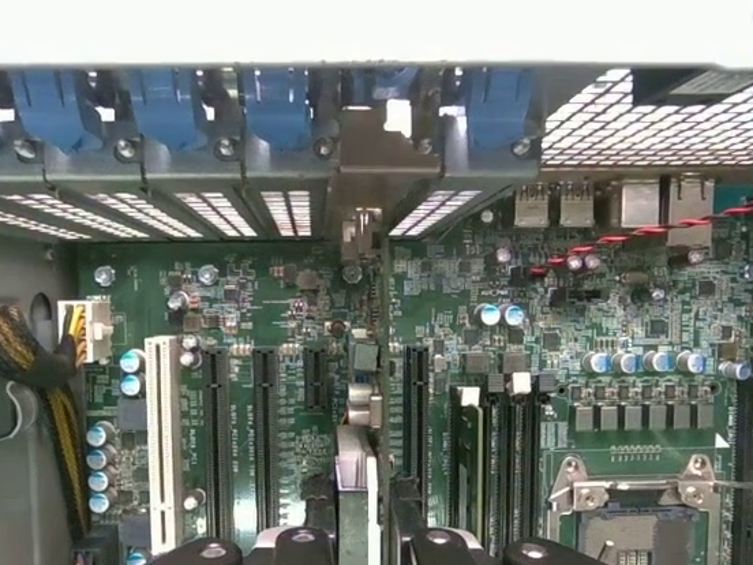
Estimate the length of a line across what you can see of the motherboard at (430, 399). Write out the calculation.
True span ≈ 27.7 cm
Endpoints: (87, 387), (737, 411)
Apparent span = √((737 − 87)² + (411 − 387)²) = 650 px
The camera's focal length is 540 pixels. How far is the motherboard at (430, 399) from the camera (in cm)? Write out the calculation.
Distance from the camera = focal length × true span / apparent span = 540 × 27.7 / 650 = 23.0 cm
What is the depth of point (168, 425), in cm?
21.0
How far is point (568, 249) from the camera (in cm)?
22.2
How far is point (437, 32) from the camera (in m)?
0.070
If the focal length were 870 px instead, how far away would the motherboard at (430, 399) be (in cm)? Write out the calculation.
Distance from the camera = focal length × true span / apparent span = 870 × 27.7 / 650 = 37.1 cm
